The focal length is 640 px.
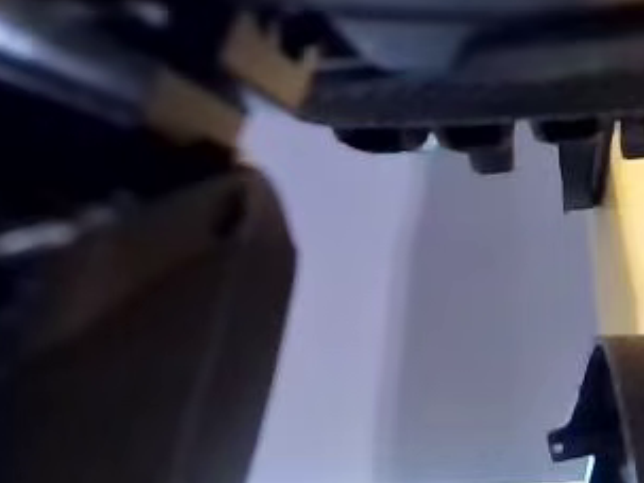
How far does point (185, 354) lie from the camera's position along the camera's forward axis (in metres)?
0.066

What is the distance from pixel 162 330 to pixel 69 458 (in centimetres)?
1.2

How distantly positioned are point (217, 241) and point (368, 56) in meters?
0.023

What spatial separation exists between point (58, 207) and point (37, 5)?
0.019 meters

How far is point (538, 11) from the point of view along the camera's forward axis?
5.2cm

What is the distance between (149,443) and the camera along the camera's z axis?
0.214 feet

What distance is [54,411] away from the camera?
55 mm

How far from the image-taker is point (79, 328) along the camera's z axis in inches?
2.17

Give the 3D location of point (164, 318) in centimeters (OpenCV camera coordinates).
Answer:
(-1.4, 0.7, 6.2)

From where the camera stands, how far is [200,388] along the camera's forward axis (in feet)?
0.226

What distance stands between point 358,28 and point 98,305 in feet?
0.105

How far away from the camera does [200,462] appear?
72mm

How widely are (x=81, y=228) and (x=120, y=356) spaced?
0.039 ft

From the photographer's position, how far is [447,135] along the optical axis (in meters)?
0.097

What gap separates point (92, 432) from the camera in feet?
0.193

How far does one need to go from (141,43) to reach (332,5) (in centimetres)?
1.7

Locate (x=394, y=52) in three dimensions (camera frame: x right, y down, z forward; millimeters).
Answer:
(7, -18, 62)

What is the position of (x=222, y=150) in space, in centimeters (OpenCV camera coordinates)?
(-0.9, -0.9, 6.6)
